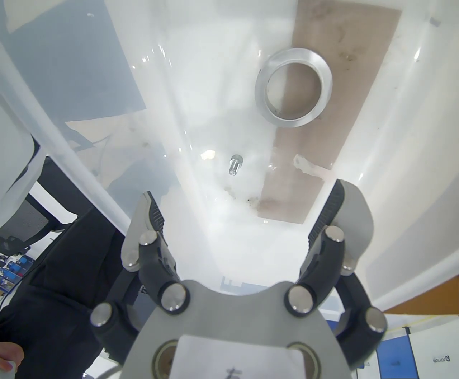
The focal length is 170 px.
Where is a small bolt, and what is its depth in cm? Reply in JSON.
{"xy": [234, 165], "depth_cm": 18.0}
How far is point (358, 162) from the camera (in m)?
0.159
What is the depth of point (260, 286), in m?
0.456
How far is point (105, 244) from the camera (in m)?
0.537
